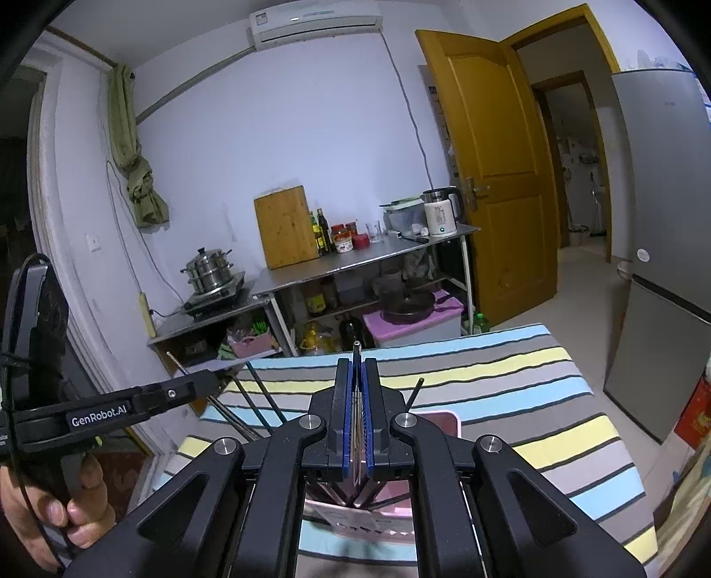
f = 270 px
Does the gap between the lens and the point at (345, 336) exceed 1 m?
Yes.
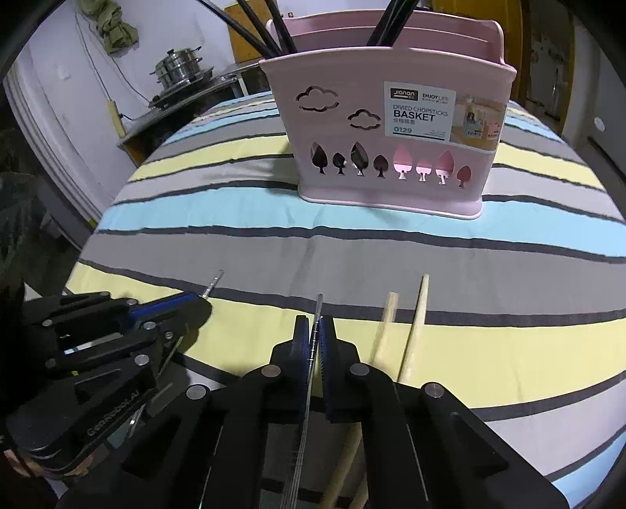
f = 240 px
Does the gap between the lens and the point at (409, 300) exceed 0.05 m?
Yes.
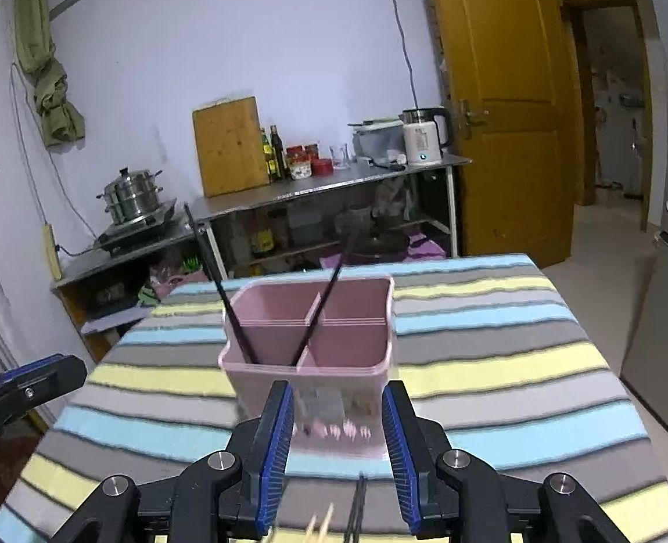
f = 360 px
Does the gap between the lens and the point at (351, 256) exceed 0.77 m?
Yes.
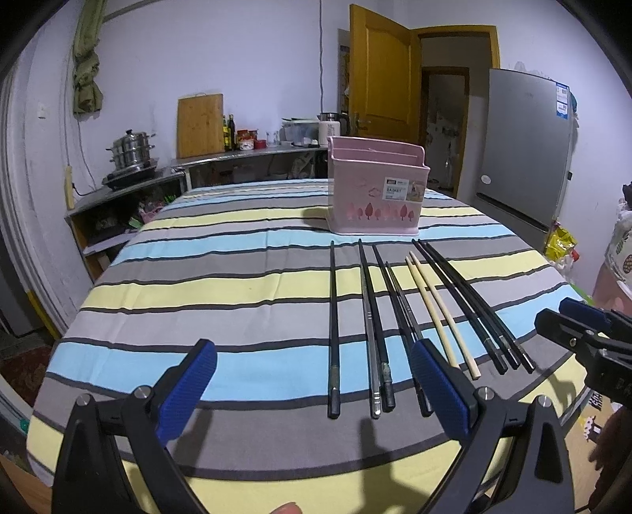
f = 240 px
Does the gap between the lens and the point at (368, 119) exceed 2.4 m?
No.
